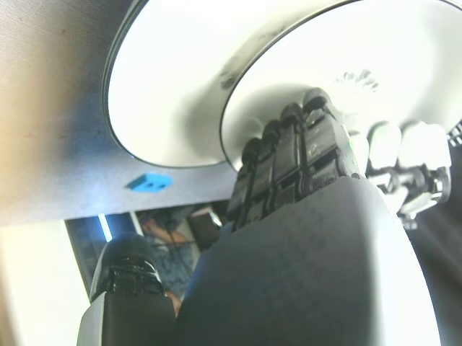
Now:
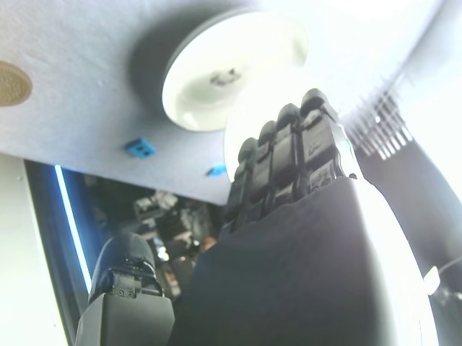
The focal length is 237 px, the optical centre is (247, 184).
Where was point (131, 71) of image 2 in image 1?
[77, 103]
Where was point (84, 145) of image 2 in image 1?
[69, 198]
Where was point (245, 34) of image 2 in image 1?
out of view
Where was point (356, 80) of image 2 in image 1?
out of view
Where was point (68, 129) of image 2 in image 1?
[31, 193]
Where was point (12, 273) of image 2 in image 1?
[52, 309]
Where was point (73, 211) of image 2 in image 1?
[111, 227]
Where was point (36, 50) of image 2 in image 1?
out of view
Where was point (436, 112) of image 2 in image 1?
out of view
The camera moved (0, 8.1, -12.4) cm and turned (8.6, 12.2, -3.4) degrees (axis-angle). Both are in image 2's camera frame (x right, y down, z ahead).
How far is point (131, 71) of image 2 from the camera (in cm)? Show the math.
Same point in image 1: (77, 103)
Lens distortion: small
Without the rotation = (77, 103) rotated by (-8.6, -12.2, 3.4) degrees = (2, 116)
Disparity in x = 2 - 131 = -129 px
Pixels from centre = 2 - 247 = -245 px
Depth = (focal length * move right - pixels from centre * move ahead) / disparity = (237 * 0 - (-245) * (-12.4)) / (-129) = (0 - 3038) / (-129) = -3038 / (-129) = 23.6 cm
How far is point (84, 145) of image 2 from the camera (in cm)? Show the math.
Same point in image 1: (69, 198)
Lens distortion: small
Without the rotation = (69, 198) rotated by (-8.6, -12.2, 3.4) degrees = (-34, 227)
Disparity in x = -34 - 84 = -118 px
Pixels from centre = -34 - 247 = -281 px
Depth = (focal length * move right - pixels from centre * move ahead) / disparity = (237 * 0 - (-281) * (-12.4)) / (-118) = (0 - 3484.4) / (-118) = -3484.4 / (-118) = 29.5 cm
